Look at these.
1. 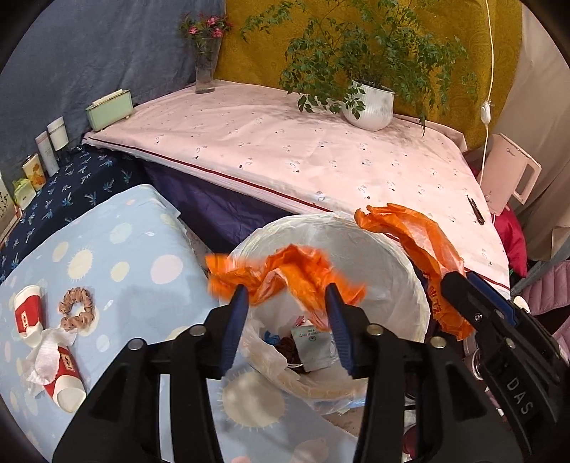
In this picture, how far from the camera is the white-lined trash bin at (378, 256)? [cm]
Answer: 30.9 cm
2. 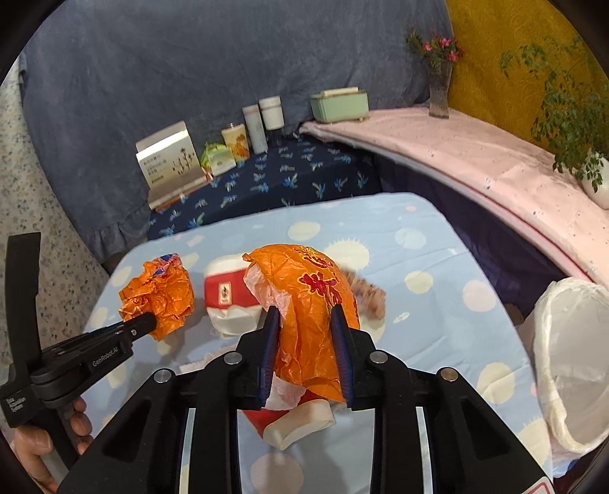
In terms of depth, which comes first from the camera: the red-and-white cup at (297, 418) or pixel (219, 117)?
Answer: the red-and-white cup at (297, 418)
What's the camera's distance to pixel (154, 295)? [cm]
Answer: 19.1 cm
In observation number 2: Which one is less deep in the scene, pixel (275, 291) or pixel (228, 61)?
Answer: pixel (275, 291)
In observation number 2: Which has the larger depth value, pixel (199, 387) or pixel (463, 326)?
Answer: pixel (463, 326)
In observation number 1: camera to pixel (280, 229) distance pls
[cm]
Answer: 30.4 cm
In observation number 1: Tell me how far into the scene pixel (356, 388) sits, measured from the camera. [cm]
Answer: 16.4 cm
